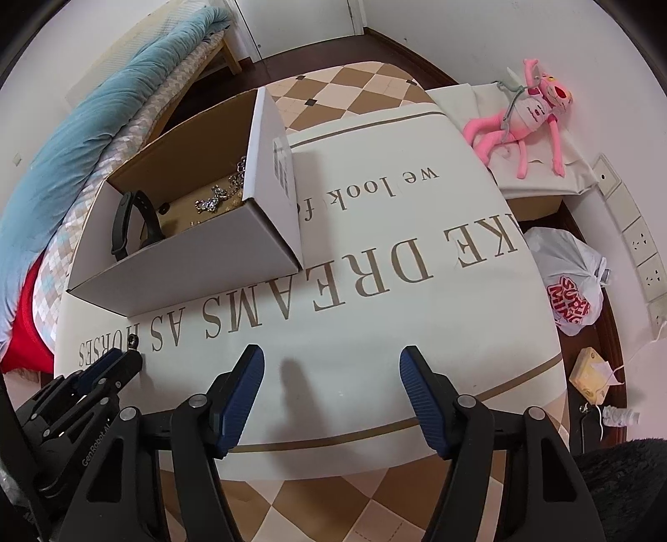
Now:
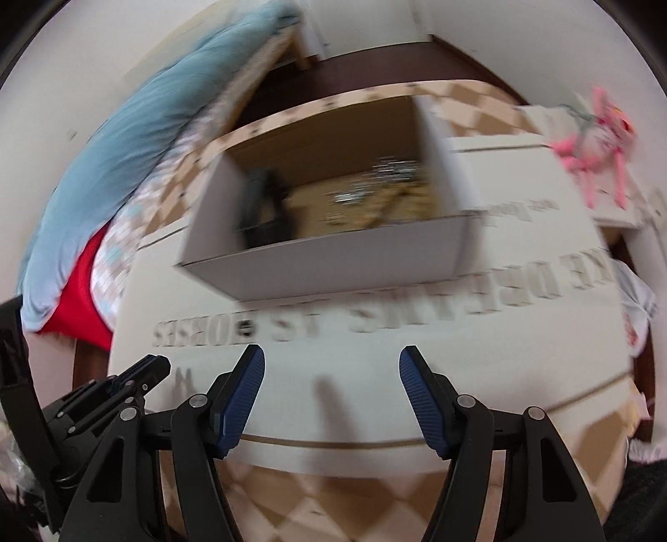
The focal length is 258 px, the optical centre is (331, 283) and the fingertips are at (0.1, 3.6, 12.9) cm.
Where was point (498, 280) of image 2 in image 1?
[351, 268]
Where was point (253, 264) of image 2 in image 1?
[116, 281]
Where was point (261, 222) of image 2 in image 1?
[130, 243]
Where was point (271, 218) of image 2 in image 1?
[146, 236]
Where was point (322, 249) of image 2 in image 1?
[155, 258]
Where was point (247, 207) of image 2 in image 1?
[116, 231]
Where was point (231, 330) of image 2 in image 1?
[125, 344]
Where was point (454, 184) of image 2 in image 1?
[248, 173]
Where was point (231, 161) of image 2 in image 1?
[110, 189]
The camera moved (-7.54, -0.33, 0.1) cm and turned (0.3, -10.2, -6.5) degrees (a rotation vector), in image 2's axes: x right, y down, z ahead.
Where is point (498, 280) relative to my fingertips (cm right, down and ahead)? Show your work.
In image 1: (351, 268)
Lens distortion: too large to triangulate
Estimated depth: about 14.8 cm
Right of the camera: about 11.3 cm
Down from the camera: about -0.2 cm
Offset = (right, down, depth) - fingertips = (11.3, -0.2, 14.8) - (0.1, 3.6, 12.9) = (11.2, -3.8, 1.9) cm
Is that point where the fingertips would close? no
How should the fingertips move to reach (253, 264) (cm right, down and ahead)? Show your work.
In image 1: (116, 281)
Lens distortion: too large to triangulate
Estimated depth: about 14.3 cm
Right of the camera: about -4.5 cm
Down from the camera: about -1.1 cm
Offset = (right, down, depth) - fingertips = (-4.5, -1.1, 14.3) - (0.1, 3.6, 12.9) = (-4.6, -4.7, 1.4) cm
Is that point where the fingertips would close? no
